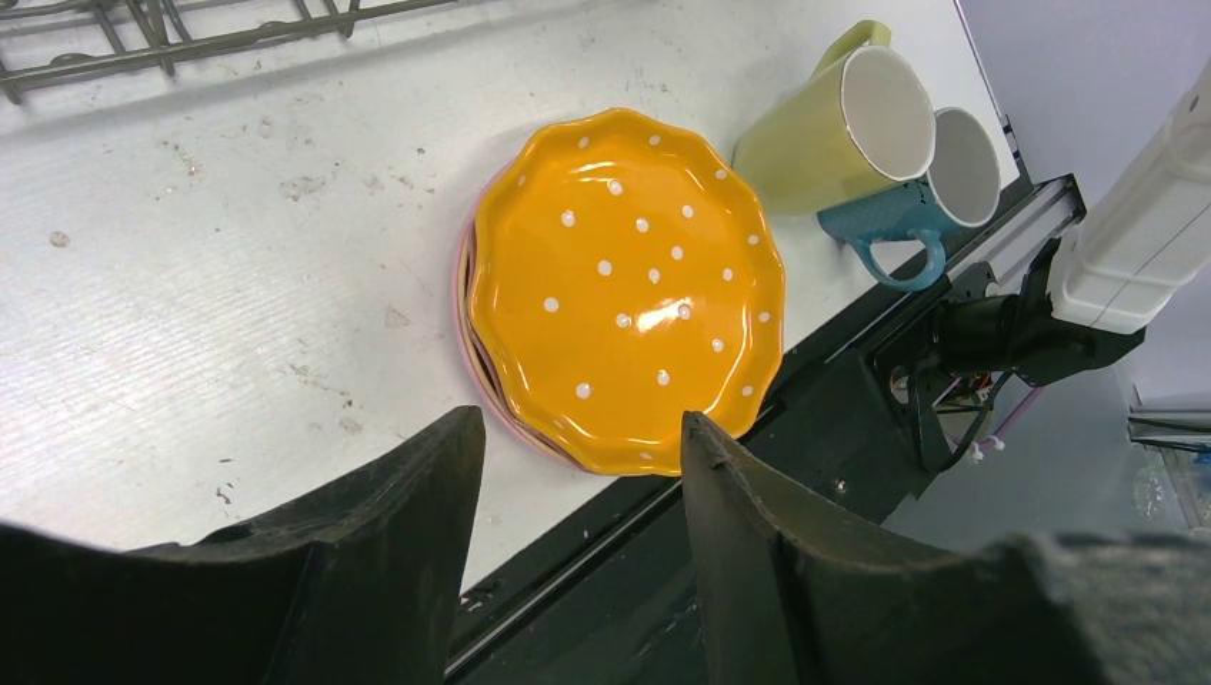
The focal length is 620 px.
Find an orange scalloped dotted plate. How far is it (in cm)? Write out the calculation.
Location: (629, 296)
Edges: (626, 110), (626, 474)
Span in the image = 474 - 110 = 364 px
Physical span: about 19.2 cm
Distance = focal length * physical span / span in the image = 620 * 19.2 / 364 = 32.7 cm
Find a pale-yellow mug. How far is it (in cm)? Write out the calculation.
Location: (838, 143)
Edges: (802, 88), (882, 189)
Span in the image = sqrt((882 - 802)^2 + (189 - 88)^2) = 129 px
Physical span: about 7.7 cm
Distance = focal length * physical span / span in the image = 620 * 7.7 / 129 = 37.0 cm
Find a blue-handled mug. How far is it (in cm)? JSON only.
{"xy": [944, 203], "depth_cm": 41.9}
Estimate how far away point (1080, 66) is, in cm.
61.0
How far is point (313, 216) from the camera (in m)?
0.312
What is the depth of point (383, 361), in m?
0.322
